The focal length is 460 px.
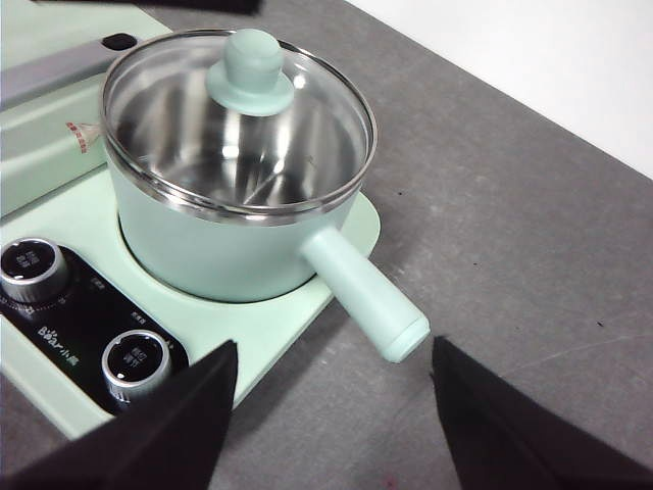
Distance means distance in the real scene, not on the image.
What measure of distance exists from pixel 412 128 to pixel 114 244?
0.37 m

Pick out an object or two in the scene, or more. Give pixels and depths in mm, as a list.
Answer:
- steamer [225, 256]: 253 mm

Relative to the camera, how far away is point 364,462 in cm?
30.9

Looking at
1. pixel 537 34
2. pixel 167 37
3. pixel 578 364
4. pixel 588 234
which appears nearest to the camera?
pixel 167 37

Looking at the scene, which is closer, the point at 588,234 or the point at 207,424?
the point at 207,424

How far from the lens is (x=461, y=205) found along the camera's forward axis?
490 millimetres

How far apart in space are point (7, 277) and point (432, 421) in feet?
0.94

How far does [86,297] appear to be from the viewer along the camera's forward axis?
270 mm

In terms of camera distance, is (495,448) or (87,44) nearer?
(495,448)

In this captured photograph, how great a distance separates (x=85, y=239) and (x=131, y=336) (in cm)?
8.9

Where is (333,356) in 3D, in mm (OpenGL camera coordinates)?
(-1, -86, -350)

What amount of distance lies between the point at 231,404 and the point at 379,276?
151 millimetres

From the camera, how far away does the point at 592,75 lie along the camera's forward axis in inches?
23.18

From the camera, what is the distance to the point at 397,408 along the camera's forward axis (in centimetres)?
33.7

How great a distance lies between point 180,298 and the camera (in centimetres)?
28.7

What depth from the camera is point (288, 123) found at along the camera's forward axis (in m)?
0.29

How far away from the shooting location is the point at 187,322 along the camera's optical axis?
279mm

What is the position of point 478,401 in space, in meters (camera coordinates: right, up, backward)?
(0.028, -0.030, -0.089)
